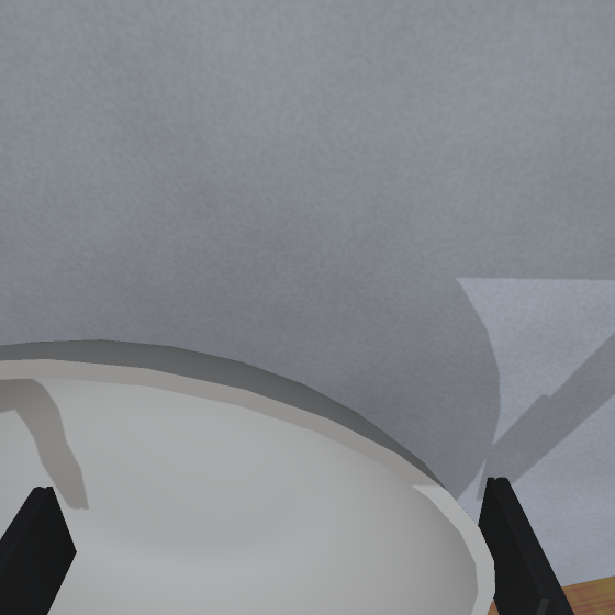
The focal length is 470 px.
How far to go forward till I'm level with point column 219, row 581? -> 0.4 inches
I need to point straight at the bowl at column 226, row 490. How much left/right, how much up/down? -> left: 0.4 inches and up: 0.1 inches
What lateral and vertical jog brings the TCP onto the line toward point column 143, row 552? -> left: 1.5 inches and down: 1.1 inches
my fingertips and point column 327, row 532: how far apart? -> 0.7 inches
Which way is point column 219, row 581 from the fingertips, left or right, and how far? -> left: 0.7 inches
